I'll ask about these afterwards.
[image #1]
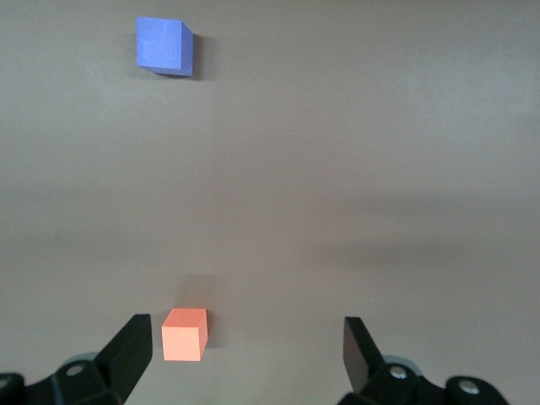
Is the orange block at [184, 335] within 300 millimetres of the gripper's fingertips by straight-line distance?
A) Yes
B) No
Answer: B)
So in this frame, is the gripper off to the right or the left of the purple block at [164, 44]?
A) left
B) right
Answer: B)
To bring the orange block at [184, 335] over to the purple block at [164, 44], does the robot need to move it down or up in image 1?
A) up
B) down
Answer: A)
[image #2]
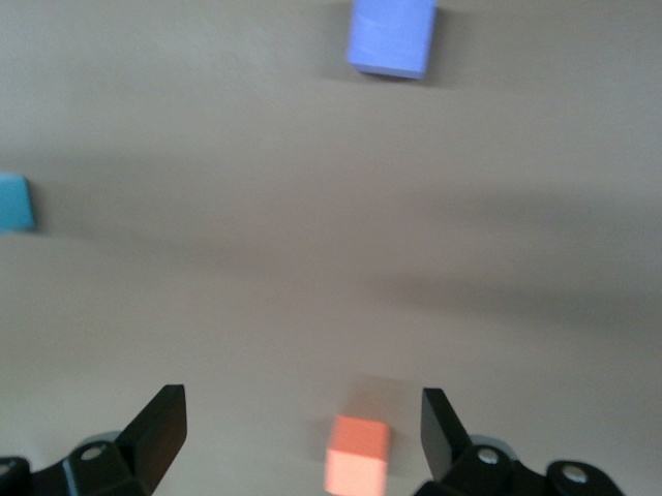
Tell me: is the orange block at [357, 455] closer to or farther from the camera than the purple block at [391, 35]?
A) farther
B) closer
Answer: A)
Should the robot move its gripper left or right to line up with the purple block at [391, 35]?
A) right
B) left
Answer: A)
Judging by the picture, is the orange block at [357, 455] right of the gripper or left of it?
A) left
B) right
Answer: B)
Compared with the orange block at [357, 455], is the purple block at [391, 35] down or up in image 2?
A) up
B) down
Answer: A)
